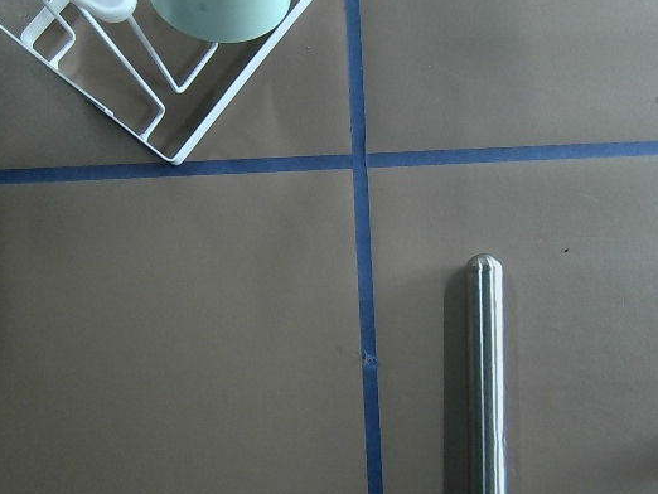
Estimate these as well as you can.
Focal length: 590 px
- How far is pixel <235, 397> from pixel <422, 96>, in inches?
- around 9.3 in
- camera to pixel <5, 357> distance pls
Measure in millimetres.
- around 382 mm
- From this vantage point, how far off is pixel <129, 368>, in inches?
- around 15.1 in
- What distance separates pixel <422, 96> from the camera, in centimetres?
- around 39.8 cm
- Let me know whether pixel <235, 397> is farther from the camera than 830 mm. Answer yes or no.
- no
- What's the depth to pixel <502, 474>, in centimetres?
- around 36.1 cm
